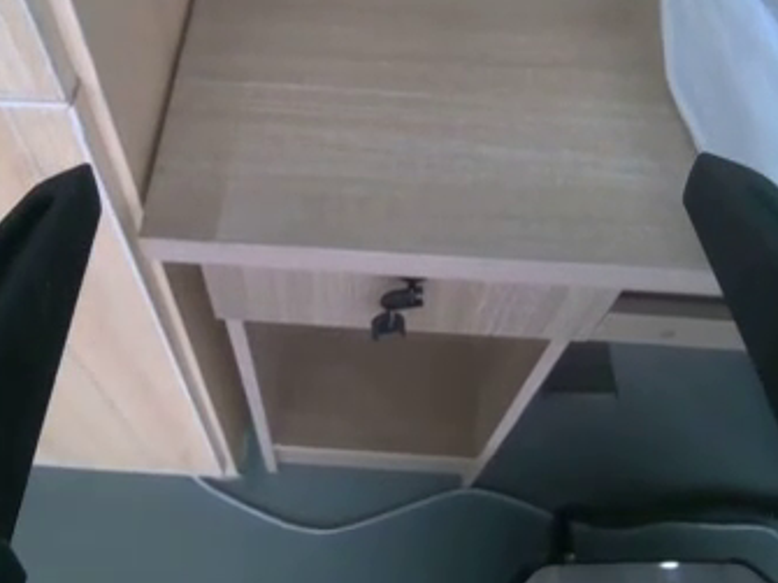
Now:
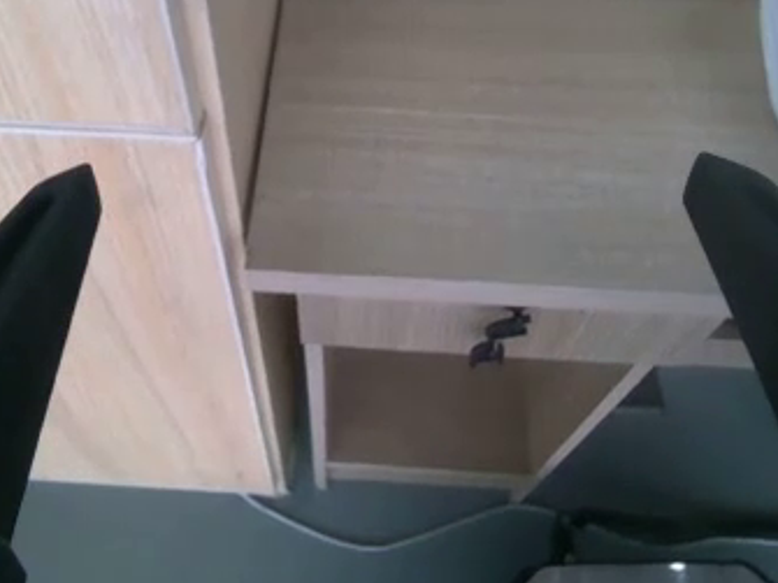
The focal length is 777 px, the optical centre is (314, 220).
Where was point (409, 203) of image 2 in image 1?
[306, 176]
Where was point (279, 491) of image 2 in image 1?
[229, 474]
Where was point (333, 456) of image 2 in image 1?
[278, 439]
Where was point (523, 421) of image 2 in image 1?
[469, 405]
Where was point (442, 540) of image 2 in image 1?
[390, 522]
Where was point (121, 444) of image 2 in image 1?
[63, 424]
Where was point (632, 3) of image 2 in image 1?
out of view
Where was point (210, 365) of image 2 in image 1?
[131, 341]
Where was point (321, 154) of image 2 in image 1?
[223, 129]
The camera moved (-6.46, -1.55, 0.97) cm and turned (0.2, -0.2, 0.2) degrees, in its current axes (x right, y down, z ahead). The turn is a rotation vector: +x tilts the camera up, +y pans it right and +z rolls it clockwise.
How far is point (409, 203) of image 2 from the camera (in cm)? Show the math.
In image 1: (306, 176)
Lens distortion: small
Without the rotation = (306, 176) rotated by (-0.2, 0.2, -0.2) degrees = (309, 179)
Disparity in x = 309 - 409 = -100 px
Pixels from centre = 309 - 314 = -5 px
Depth = (focal length × move right - pixels from centre × move ahead) / disparity = (777 × (-6.46) - (-5) × 0.97) / (-100) = (-5019.42 - (-4.85)) / (-100) = -5014.57 / (-100) = 50.1 cm
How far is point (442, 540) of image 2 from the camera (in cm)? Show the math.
In image 1: (390, 522)
Lens distortion: small
Without the rotation = (390, 522) rotated by (-0.2, 0.2, -0.2) degrees = (394, 525)
Disparity in x = 394 - 442 = -48 px
Pixels from centre = 394 - 314 = 80 px
Depth = (focal length × move right - pixels from centre × move ahead) / disparity = (777 × (-6.46) - 80 × 0.97) / (-48) = (-5019.42 - 77.6) / (-48) = -5097.02 / (-48) = 106.2 cm
